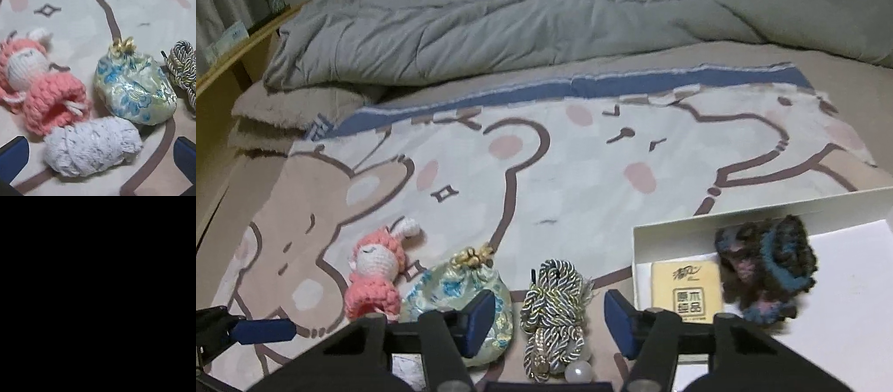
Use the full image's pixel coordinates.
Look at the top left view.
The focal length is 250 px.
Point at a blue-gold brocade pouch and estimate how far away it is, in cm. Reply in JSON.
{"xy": [135, 88], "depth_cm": 21.9}
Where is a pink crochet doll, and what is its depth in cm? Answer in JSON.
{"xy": [31, 81], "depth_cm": 22.5}
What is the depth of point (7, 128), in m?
0.23
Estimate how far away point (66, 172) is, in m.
0.19
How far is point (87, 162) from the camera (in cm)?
19.0
